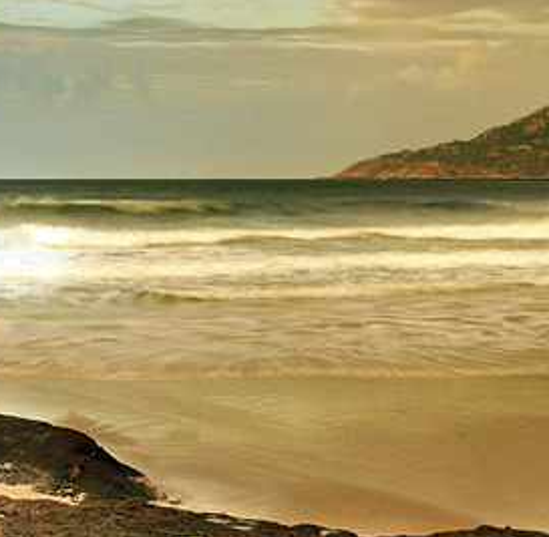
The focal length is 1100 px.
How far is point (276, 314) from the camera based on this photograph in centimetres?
1065

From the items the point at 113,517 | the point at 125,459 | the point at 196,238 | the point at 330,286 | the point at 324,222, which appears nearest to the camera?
the point at 113,517

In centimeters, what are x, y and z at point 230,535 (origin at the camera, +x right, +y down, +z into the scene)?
(-11, 68, 274)

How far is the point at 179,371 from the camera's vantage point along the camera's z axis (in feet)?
23.6

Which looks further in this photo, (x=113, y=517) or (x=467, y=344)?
(x=467, y=344)

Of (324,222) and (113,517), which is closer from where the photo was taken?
(113,517)

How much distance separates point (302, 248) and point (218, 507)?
17.5 metres

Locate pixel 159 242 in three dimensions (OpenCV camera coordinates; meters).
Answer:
(-2.52, -0.57, 24.20)

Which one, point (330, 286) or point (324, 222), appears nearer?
point (330, 286)

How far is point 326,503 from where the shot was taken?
397 cm

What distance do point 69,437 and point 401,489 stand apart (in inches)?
51.0

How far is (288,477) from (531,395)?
2481mm

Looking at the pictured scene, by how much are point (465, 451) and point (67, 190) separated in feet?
205

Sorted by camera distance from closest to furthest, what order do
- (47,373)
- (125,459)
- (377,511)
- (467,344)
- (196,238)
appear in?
(377,511), (125,459), (47,373), (467,344), (196,238)

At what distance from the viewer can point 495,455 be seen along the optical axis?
16.0ft

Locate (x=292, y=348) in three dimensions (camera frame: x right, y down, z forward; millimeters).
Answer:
(135, 603, 8238)

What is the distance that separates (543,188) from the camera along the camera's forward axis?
7541cm

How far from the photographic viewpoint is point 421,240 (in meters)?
24.7

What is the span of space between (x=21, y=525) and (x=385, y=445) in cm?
253

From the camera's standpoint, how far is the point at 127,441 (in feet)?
16.4

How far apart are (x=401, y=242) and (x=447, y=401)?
693 inches

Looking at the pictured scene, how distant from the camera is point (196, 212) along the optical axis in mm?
36407

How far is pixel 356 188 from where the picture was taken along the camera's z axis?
7272 centimetres
